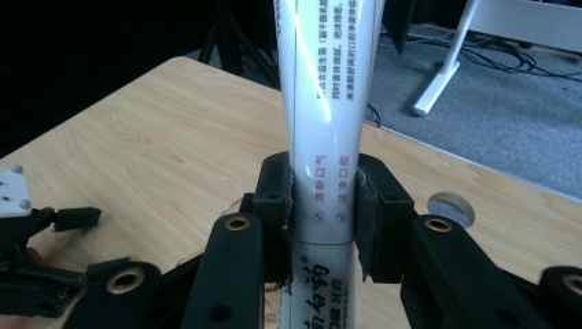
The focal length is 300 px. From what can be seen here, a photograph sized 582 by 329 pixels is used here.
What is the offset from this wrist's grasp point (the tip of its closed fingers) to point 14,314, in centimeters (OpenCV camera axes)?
(-22.3, 11.0, 11.8)

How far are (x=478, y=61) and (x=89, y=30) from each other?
1818 millimetres

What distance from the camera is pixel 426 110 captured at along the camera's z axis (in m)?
1.307

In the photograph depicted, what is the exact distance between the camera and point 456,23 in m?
1.761

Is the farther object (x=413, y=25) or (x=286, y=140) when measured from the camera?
(x=413, y=25)

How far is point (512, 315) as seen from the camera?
4.7 centimetres

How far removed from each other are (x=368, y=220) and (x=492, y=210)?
1.066 ft

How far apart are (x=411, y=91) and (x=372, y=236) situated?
1.540 metres

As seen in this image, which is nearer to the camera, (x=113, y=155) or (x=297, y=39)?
(x=297, y=39)

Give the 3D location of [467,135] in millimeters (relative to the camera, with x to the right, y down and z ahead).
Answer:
(739, -122, 1240)

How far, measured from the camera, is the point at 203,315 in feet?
0.153

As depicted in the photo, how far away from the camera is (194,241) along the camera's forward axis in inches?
12.86

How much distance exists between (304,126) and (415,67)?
5.629 feet

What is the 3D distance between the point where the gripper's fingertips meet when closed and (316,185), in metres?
0.024

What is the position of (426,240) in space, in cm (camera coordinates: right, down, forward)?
(3.0, 1.7, 6.5)

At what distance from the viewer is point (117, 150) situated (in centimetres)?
42.7

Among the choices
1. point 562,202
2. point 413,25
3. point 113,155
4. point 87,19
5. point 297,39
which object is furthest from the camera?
point 413,25

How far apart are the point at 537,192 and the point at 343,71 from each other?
38.3cm

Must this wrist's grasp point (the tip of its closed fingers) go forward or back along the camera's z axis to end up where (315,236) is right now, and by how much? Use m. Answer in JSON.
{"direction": "back", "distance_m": 0.022}

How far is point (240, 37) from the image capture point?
1.409m

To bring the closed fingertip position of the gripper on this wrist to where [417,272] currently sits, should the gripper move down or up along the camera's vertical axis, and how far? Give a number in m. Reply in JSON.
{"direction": "down", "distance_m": 0.019}

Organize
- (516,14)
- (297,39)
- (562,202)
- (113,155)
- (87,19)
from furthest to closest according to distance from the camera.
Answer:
(516,14) → (87,19) → (113,155) → (562,202) → (297,39)

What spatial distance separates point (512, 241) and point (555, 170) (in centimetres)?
108.6

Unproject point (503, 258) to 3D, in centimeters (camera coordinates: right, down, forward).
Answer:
(21.2, 9.4, 29.5)

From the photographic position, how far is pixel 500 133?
1232mm

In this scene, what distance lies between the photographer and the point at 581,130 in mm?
1212
